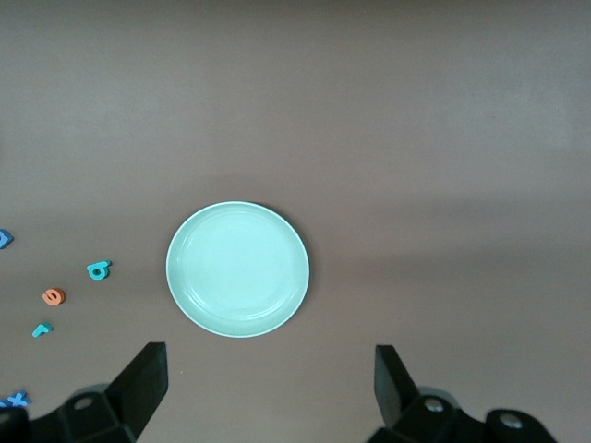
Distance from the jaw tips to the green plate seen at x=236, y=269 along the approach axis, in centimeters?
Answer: Close to 34.9 cm.
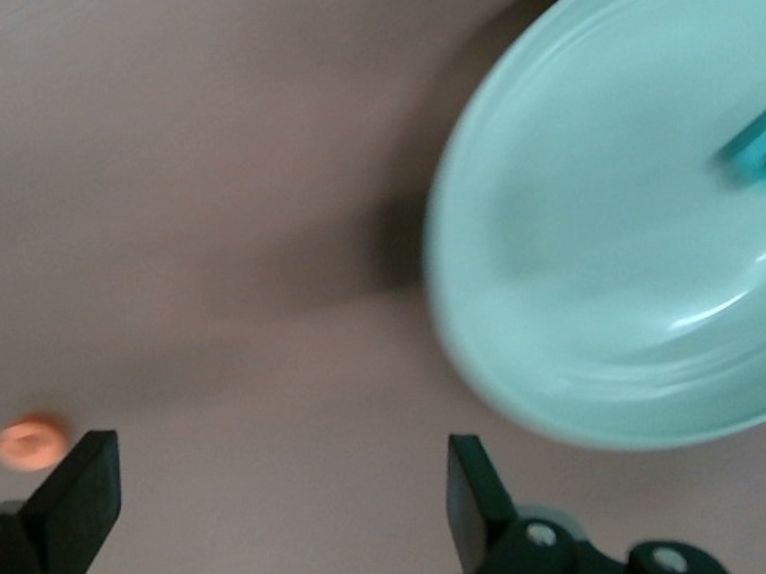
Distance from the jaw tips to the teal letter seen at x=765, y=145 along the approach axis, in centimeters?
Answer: Close to 6.8 cm.
